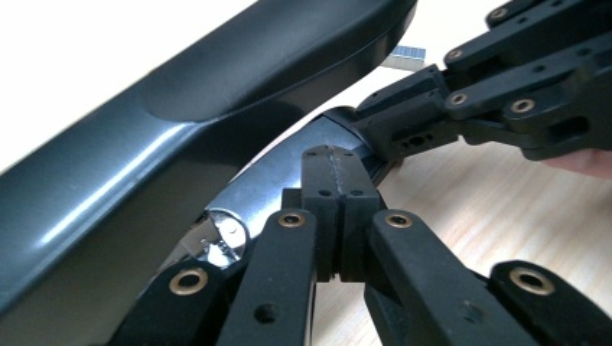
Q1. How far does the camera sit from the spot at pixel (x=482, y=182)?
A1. Its depth is about 15.8 cm.

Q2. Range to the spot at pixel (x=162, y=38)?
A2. Estimated at 24.6 cm.

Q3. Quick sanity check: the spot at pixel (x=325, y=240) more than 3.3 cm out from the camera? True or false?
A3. True.

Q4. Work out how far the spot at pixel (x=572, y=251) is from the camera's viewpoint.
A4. That's 13.6 cm.

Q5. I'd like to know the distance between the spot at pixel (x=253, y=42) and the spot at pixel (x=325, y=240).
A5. The distance is about 5.3 cm.

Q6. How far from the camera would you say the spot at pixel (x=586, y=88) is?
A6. About 8.1 cm from the camera.

